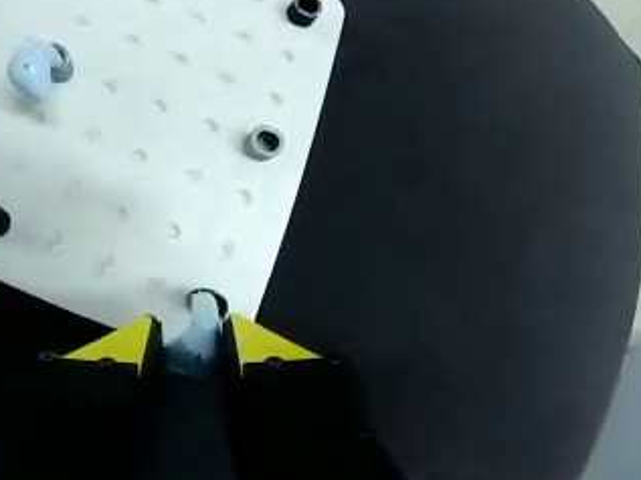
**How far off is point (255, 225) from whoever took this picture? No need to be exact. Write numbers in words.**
Sixteen centimetres.

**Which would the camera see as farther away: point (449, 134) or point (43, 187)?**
Point (449, 134).

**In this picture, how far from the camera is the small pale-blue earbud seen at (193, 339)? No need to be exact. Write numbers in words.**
Twelve centimetres.

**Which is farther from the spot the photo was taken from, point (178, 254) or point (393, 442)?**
Point (393, 442).

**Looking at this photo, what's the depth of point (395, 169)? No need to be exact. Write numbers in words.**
Nineteen centimetres.

